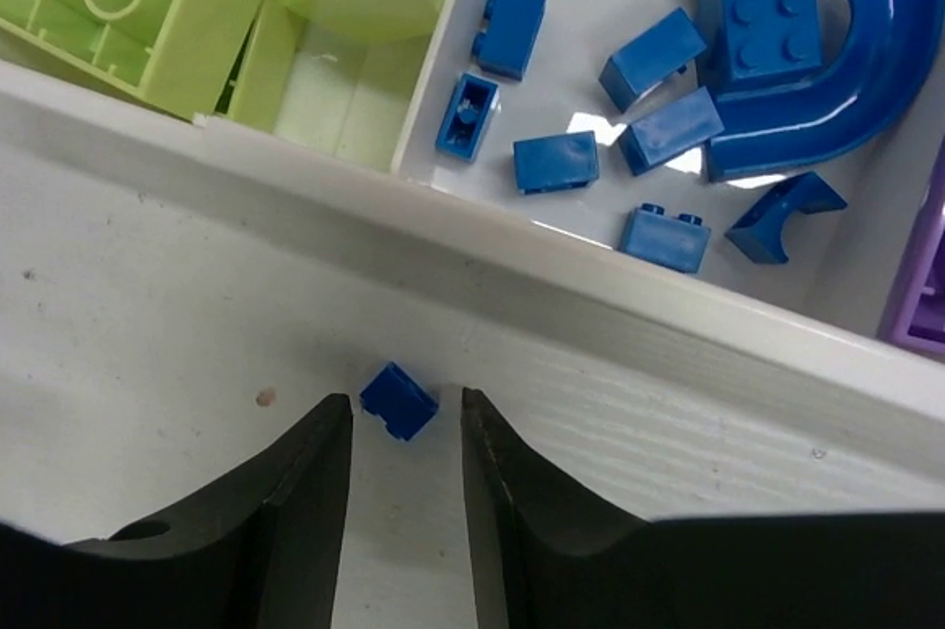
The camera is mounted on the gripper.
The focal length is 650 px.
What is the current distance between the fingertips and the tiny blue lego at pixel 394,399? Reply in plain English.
Straight-line range from the fingertips to the tiny blue lego at pixel 394,399: 0.003 m.
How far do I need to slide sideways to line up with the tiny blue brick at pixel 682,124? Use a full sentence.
Measured sideways from the fingers, the position of the tiny blue brick at pixel 682,124 is 0.053 m right.
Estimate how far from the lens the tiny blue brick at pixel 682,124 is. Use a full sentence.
Measured from the camera, the tiny blue brick at pixel 682,124 is 0.121 m away.
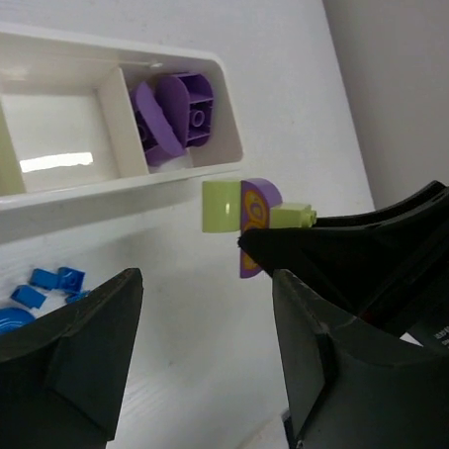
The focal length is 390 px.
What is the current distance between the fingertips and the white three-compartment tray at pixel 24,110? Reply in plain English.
Straight-line range from the fingertips to the white three-compartment tray: 0.200 m.
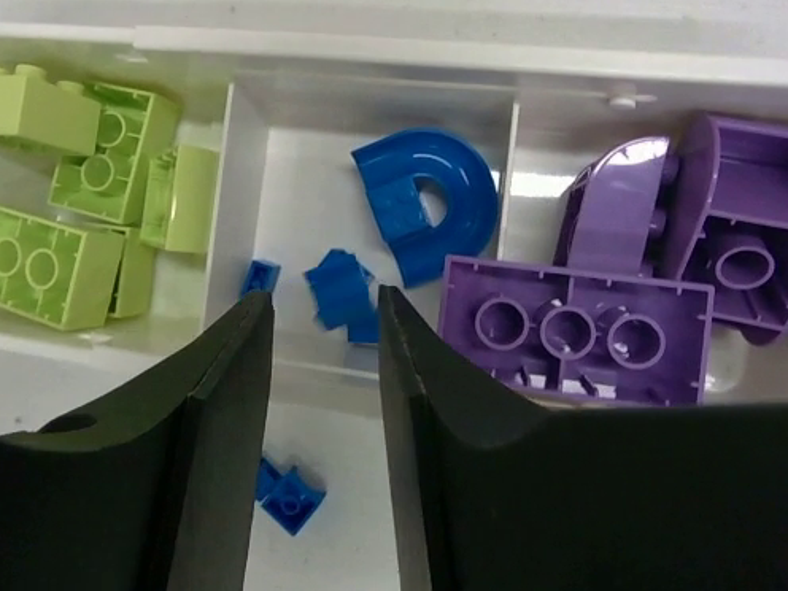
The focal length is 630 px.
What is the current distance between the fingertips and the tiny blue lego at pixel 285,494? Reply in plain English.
Straight-line range from the fingertips to the tiny blue lego at pixel 285,494: 0.104 m.
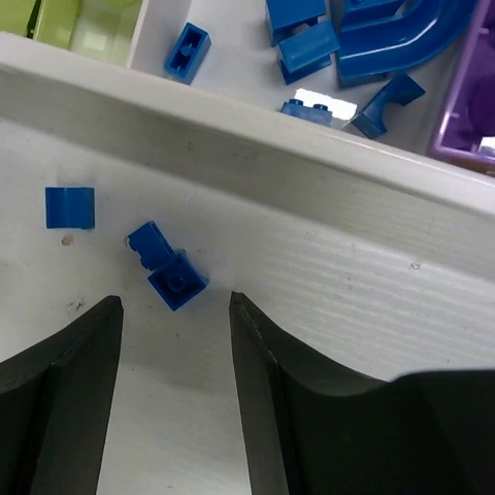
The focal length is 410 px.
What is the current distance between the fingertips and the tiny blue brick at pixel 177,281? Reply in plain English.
Straight-line range from the fingertips to the tiny blue brick at pixel 177,281: 0.008 m.
